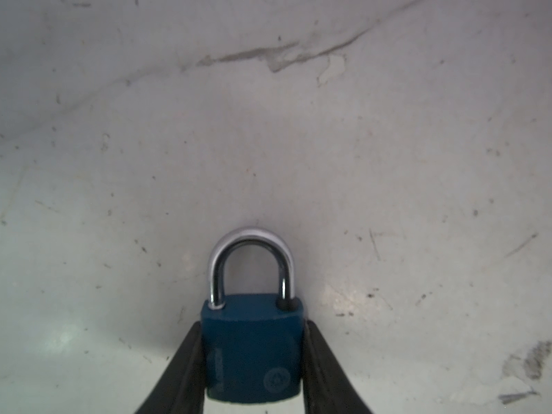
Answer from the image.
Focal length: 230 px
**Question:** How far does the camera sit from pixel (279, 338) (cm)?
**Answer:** 7.9 centimetres

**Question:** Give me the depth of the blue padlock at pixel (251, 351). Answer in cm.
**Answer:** 7.8 centimetres

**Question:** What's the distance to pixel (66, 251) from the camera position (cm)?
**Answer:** 8.5 centimetres

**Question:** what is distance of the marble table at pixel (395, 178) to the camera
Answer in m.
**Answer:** 0.088 metres

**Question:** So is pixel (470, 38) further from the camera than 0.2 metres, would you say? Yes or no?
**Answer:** no

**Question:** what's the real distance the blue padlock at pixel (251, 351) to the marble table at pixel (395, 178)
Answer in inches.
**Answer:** 3.0 inches

